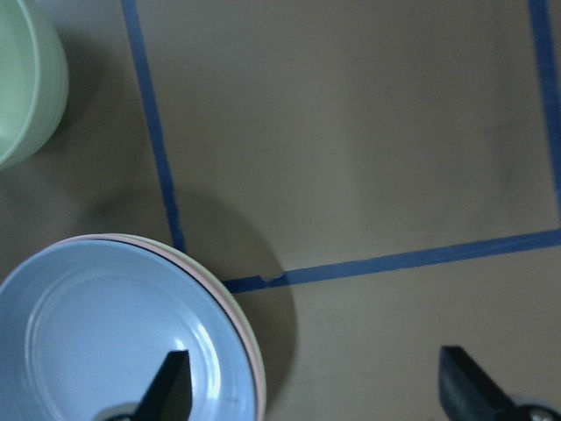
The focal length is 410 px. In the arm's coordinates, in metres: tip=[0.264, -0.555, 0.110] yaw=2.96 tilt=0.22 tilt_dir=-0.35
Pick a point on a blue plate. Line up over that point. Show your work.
Blue plate: pixel (96, 310)
Spot straight below the gripper: (337, 289)
Gap right in the image ≈ -0.175 m
Gap up in the image ≈ -0.020 m
Image right, in the arm's axes = (cos(yaw), sin(yaw)) = (cos(2.96), sin(2.96)) = (-0.984, 0.181)
Image up, in the arm's axes = (-sin(yaw), cos(yaw)) = (-0.181, -0.984)
Move = gap right · image right + gap up · image up = -0.175 · (-0.984, 0.181) + (-0.020) · (-0.181, -0.984) = (0.176, -0.012) m
New position = tip + move = (0.264, -0.555) + (0.176, -0.012) = (0.440, -0.567) m
Length of the move = √(0.176² + (-0.012)²) = 0.176 m
Already lined up (within 0.02 m)? 0.176 ≥ 0.02, so no
